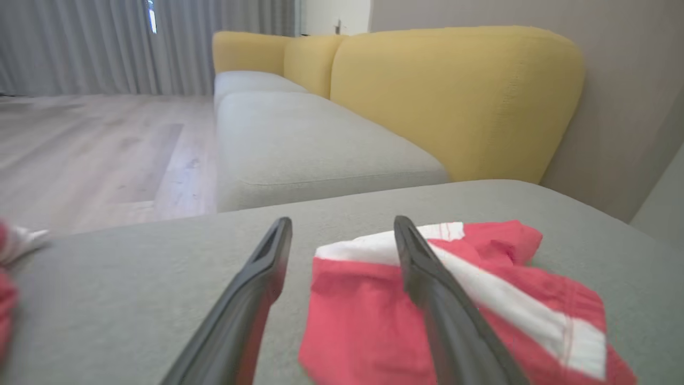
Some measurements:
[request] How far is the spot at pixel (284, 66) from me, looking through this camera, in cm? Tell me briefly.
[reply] Looks like 241.0 cm.
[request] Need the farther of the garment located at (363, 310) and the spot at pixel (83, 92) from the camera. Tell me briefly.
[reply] the spot at pixel (83, 92)
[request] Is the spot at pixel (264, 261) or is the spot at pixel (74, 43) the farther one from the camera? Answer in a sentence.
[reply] That would be the spot at pixel (74, 43).
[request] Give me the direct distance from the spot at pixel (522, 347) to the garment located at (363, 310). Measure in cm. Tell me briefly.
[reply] 8.5 cm
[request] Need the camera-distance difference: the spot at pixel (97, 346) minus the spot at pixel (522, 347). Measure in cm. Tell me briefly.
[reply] 4.9 cm more distance.
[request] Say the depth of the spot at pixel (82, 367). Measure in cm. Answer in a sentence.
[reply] The depth is 15.3 cm.
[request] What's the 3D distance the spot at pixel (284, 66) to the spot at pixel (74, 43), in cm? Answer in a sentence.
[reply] That's roughly 213.0 cm.
